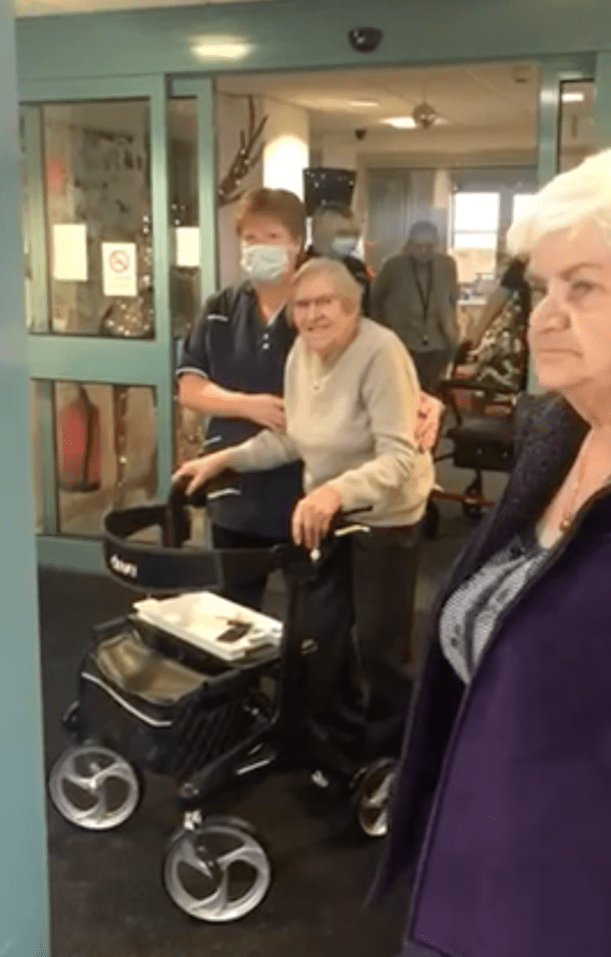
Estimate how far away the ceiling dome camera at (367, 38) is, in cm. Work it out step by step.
Edges: (347, 39), (382, 39)
Real size: about 12.1 cm
Size in the image = 382 - 347 = 35 px
Focal length: about 1160 px
Depth = focal length * real size / size in the image = 1160 * 12.1 / 35 = 401.0 cm
